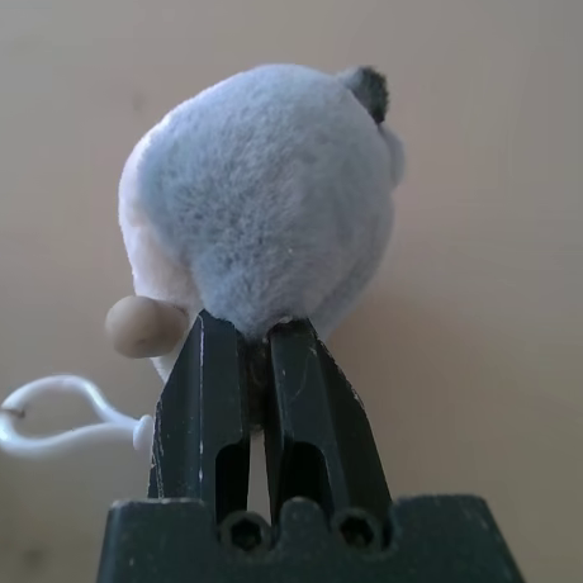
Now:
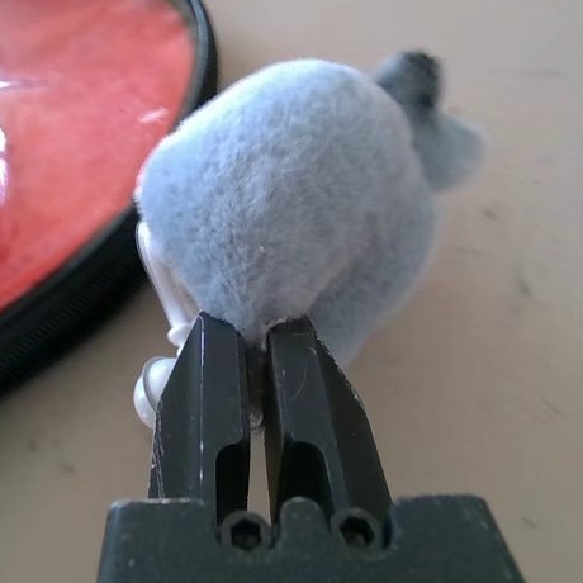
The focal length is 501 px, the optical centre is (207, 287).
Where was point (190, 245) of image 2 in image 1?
moved
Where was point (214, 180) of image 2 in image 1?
moved
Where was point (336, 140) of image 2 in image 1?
moved
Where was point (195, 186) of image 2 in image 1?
moved
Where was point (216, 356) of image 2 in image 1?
on the gripper
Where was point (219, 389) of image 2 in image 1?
on the gripper
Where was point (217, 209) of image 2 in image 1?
moved
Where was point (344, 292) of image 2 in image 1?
moved
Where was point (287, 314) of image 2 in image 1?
moved
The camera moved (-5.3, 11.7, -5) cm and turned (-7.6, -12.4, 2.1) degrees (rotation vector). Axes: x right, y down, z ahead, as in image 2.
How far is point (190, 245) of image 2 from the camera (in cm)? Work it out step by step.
Same point in image 1: it moved, so can't triangulate
Depth ≈ 10.3 cm
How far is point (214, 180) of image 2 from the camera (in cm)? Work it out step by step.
Same point in image 1: it moved, so can't triangulate
Depth ≈ 10.1 cm
